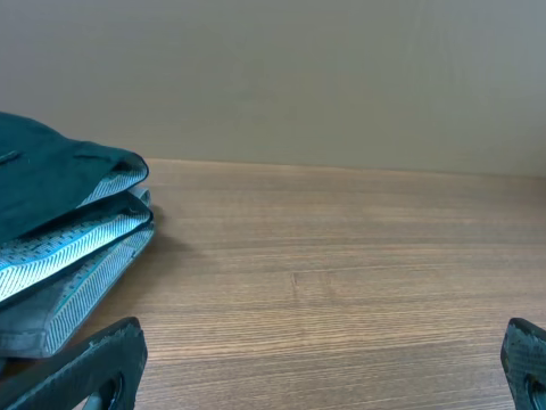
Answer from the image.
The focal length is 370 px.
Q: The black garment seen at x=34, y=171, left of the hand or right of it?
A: left
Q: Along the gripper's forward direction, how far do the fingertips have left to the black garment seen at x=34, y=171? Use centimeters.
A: about 20.9cm
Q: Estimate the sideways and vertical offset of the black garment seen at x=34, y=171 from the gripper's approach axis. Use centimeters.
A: left by 23.8cm, down by 3.4cm
